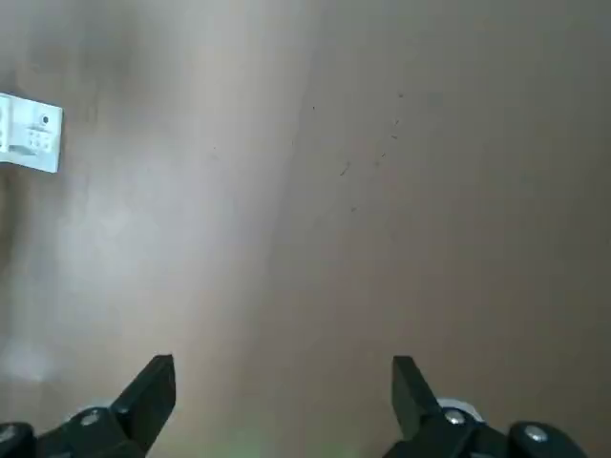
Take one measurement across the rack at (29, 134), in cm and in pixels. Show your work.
True span ~ 9.9 cm
Edges: (28, 167), (31, 100)
Span in pixels = sqrt((31 - 28)**2 + (167 - 100)**2) = 67 px
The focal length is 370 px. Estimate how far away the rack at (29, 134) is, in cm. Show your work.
Depth = focal length * true span / span in pixels = 370 * 9.9 / 67 = 54.7 cm
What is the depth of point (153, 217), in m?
0.57
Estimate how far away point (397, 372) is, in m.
0.13
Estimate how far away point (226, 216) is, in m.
0.57
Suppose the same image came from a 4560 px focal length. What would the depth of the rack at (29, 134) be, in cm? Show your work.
Depth = focal length * true span / span in pixels = 4560 * 9.9 / 67 = 673.8 cm
